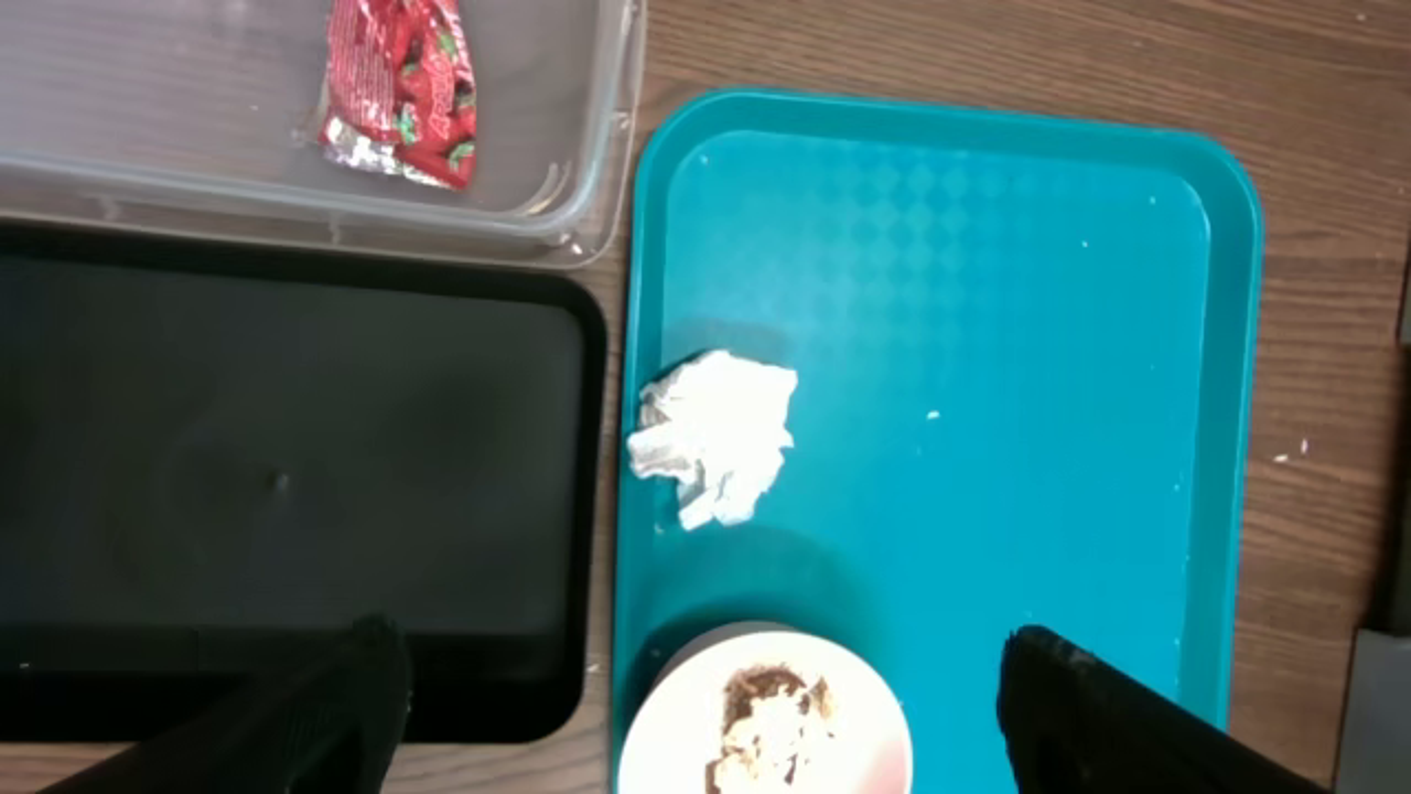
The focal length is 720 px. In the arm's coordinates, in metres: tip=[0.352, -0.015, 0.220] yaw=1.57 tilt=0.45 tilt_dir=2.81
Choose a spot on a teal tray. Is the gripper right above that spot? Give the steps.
Teal tray: pixel (986, 265)
Spot straight below the gripper: (626, 459)
Offset right in the image ~ 0.170 m
Offset up in the image ~ 0.089 m
Image right, in the arm's axes = (cos(yaw), sin(yaw)) = (cos(1.57), sin(1.57)) = (0.001, 1.000)
Image up, in the arm's axes = (-sin(yaw), cos(yaw)) = (-1.000, 0.001)
Move = offset right * image right + offset up * image up = 0.170 * (0.001, 1.000) + 0.089 * (-1.000, 0.001) = (-0.089, 0.170) m
New position = tip + move = (0.352, -0.015) + (-0.089, 0.170) = (0.263, 0.155) m
Length of the move = sqrt((-0.089)**2 + 0.170**2) = 0.192 m
Lined up (within 0.02 m)? 0.192 >= 0.02, so no
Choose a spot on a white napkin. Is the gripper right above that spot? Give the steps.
White napkin: pixel (697, 395)
Spot straight below the gripper: (626, 459)
Offset right in the image ~ 0.027 m
Offset up in the image ~ 0.028 m
Image right, in the arm's axes = (cos(yaw), sin(yaw)) = (cos(1.57), sin(1.57)) = (0.001, 1.000)
Image up, in the arm's axes = (-sin(yaw), cos(yaw)) = (-1.000, 0.001)
Move = offset right * image right + offset up * image up = 0.027 * (0.001, 1.000) + 0.028 * (-1.000, 0.001) = (-0.028, 0.027) m
New position = tip + move = (0.352, -0.015) + (-0.028, 0.027) = (0.324, 0.012) m
Length of the move = sqrt((-0.028)**2 + 0.027**2) = 0.039 m
Lined up (within 0.02 m)? 0.039 >= 0.02, so no
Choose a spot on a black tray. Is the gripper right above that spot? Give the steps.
Black tray: pixel (300, 420)
Spot straight below the gripper: (626, 459)
Offset right in the image ~ -0.138 m
Offset up in the image ~ 0.017 m
Image right, in the arm's axes = (cos(yaw), sin(yaw)) = (cos(1.57), sin(1.57)) = (0.001, 1.000)
Image up, in the arm's axes = (-sin(yaw), cos(yaw)) = (-1.000, 0.001)
Move = offset right * image right + offset up * image up = -0.138 * (0.001, 1.000) + 0.017 * (-1.000, 0.001) = (-0.017, -0.138) m
New position = tip + move = (0.352, -0.015) + (-0.017, -0.138) = (0.335, -0.153) m
Length of the move = sqrt((-0.017)**2 + (-0.138)**2) = 0.139 m
Lined up (within 0.02 m)? 0.139 >= 0.02, so no
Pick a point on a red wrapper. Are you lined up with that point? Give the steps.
Red wrapper: pixel (400, 84)
Spot straight below the gripper: (626, 459)
Offset right in the image ~ -0.091 m
Offset up in the image ~ 0.152 m
Image right, in the arm's axes = (cos(yaw), sin(yaw)) = (cos(1.57), sin(1.57)) = (0.001, 1.000)
Image up, in the arm's axes = (-sin(yaw), cos(yaw)) = (-1.000, 0.001)
Move = offset right * image right + offset up * image up = -0.091 * (0.001, 1.000) + 0.152 * (-1.000, 0.001) = (-0.152, -0.091) m
New position = tip + move = (0.352, -0.015) + (-0.152, -0.091) = (0.200, -0.106) m
Length of the move = sqrt((-0.152)**2 + (-0.091)**2) = 0.177 m
Lined up (within 0.02 m)? 0.177 >= 0.02, so no
